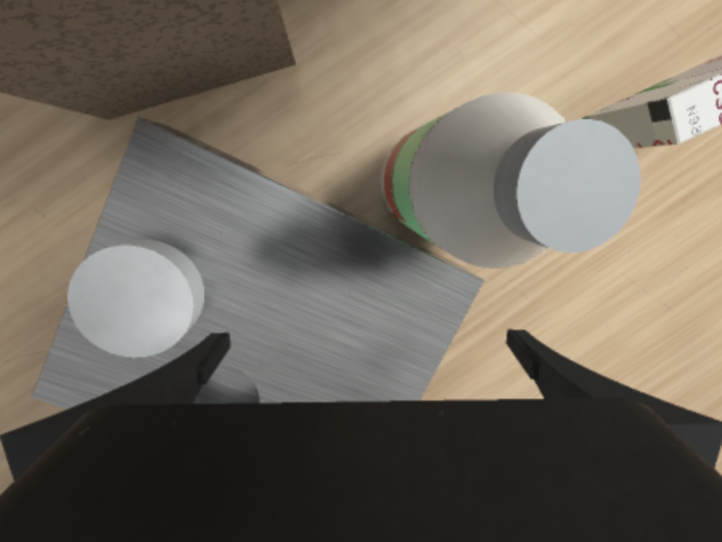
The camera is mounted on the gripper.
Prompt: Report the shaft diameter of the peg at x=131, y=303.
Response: Roughly 4.9 centimetres.

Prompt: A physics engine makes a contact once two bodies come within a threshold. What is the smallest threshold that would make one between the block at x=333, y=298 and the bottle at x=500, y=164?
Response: Roughly 0.7 centimetres.

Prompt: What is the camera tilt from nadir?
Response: Roughly 15°.

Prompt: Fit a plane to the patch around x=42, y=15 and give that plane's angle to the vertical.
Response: Roughly 0°.

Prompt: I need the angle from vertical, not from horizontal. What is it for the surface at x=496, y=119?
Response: Roughly 30°.

